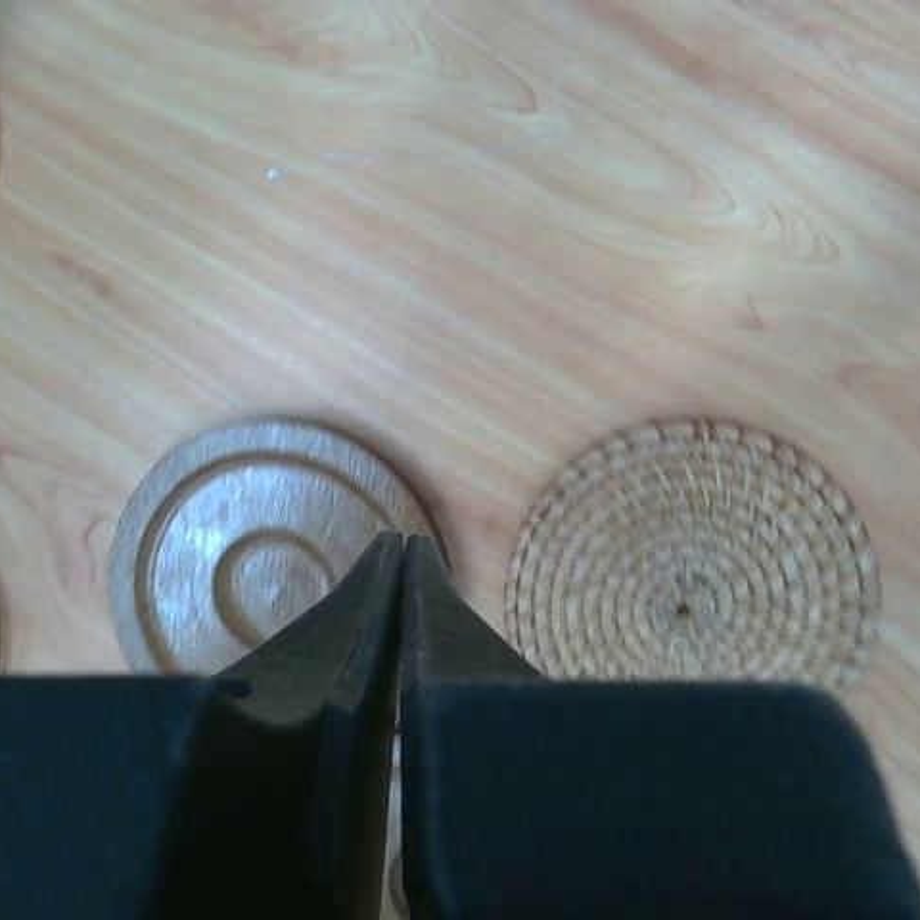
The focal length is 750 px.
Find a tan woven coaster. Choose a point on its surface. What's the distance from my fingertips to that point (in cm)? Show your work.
Where the fingertips would meet: at (403, 553), depth ~ 14.9 cm
Tan woven coaster: at (694, 547), depth ~ 21.6 cm
Forward = object depth - fingertip depth = 21.6 - 14.9 = 6.7 cm
Right of the fingertips ~ 8.2 cm
Down from the fingertips ~ 0.7 cm
Straight-line distance = sqrt(forward**2 + right**2 + down**2) = sqrt(6.7**2 + 8.2**2 + 0.7**2) = 10.6 cm
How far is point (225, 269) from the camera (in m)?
0.23
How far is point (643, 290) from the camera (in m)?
0.21
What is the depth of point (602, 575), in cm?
22.1
